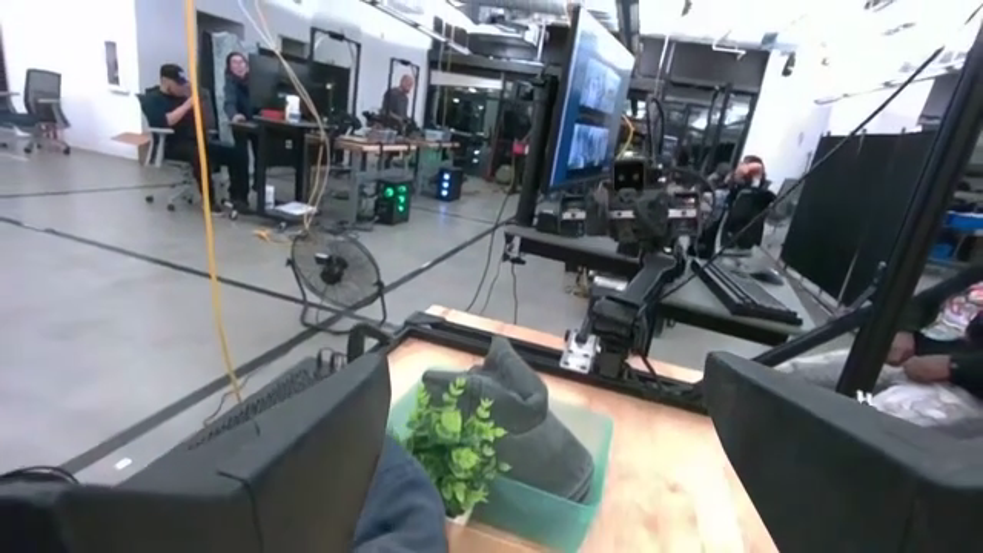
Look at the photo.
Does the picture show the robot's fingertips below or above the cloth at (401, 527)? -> above
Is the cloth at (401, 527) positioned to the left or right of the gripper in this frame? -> left
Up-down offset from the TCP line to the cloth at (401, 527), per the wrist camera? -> 8.8 in down
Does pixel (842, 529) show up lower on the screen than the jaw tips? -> yes
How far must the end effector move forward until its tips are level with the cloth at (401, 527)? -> approximately 6.6 in
